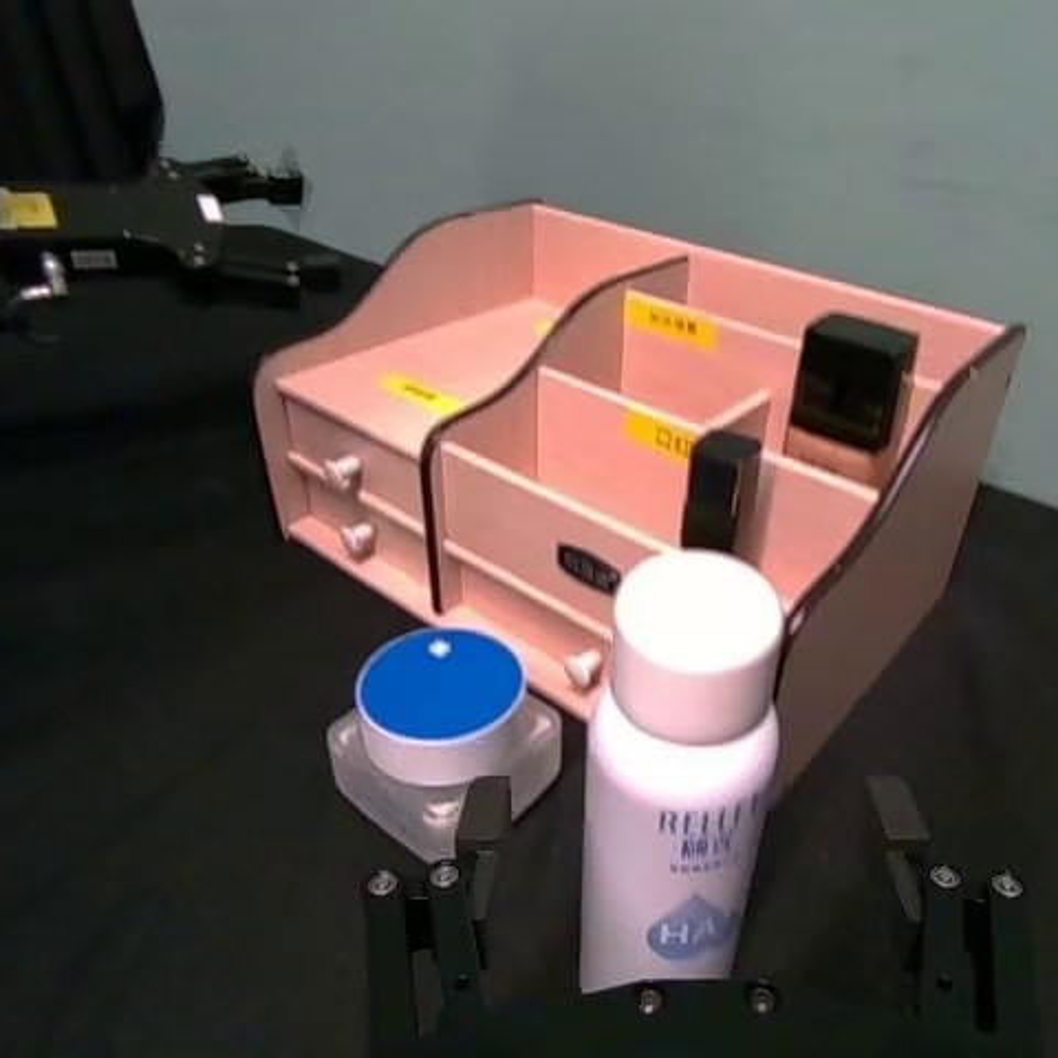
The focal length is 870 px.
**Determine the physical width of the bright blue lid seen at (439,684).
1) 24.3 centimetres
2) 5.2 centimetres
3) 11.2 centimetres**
2

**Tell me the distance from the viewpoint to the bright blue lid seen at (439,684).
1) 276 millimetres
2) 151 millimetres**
1

